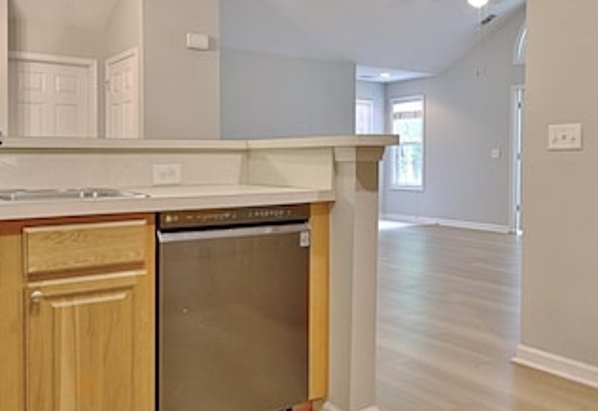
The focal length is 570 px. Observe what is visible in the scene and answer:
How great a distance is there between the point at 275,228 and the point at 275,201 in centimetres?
10

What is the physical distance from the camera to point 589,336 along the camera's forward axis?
2.77 metres

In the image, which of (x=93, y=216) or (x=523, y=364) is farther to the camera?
(x=523, y=364)

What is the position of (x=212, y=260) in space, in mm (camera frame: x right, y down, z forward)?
(-298, 183, 1950)

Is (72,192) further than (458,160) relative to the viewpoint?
No

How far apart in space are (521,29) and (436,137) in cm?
202

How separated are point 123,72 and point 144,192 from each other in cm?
335

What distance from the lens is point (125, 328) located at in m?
1.80

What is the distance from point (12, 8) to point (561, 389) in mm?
5314

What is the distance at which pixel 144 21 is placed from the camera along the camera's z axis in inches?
189

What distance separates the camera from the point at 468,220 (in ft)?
28.0

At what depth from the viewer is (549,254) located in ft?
9.53

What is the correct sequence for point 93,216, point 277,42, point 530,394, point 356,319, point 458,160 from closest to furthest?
point 93,216 < point 356,319 < point 530,394 < point 277,42 < point 458,160

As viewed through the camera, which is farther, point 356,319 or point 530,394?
point 530,394

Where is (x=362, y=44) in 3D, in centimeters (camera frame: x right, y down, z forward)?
(82, -212, 738)

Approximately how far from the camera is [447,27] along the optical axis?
24.8ft

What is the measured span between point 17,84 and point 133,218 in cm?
434

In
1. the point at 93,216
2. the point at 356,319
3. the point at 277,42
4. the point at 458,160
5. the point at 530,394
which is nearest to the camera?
the point at 93,216

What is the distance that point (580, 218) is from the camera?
9.11ft

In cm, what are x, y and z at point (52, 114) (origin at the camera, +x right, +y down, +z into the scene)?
(-247, -91, 552)

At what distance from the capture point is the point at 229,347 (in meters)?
2.02

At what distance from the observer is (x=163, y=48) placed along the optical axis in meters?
4.89

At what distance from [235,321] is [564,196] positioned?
1.77 meters
